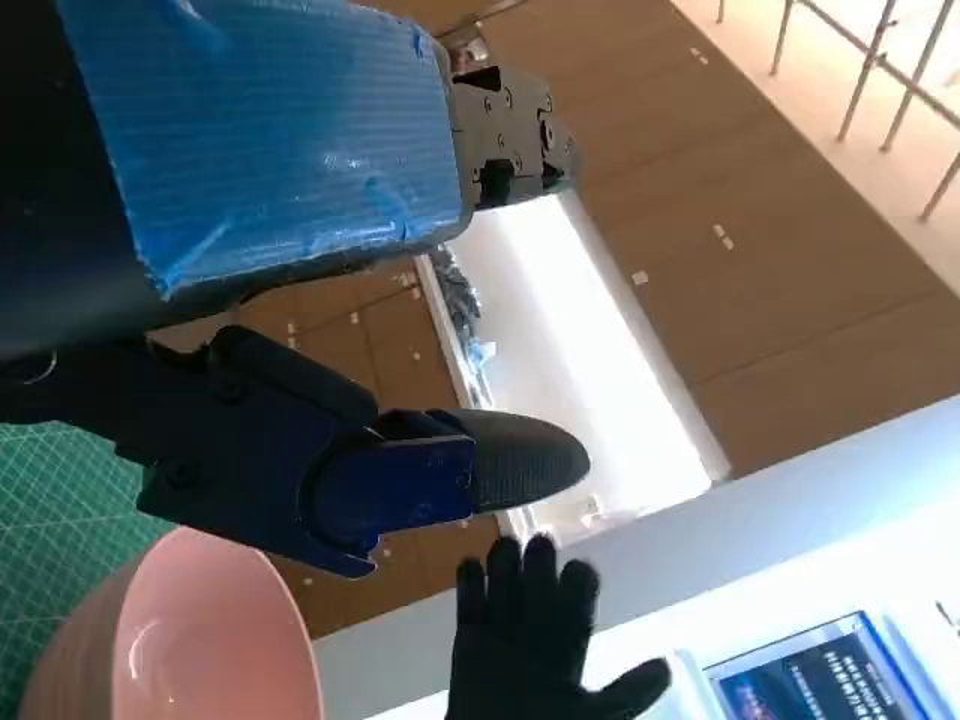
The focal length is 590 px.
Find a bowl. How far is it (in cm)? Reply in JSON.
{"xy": [191, 633], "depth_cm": 38.9}
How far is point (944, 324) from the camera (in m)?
1.735
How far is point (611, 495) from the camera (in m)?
1.893
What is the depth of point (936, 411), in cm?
91.3
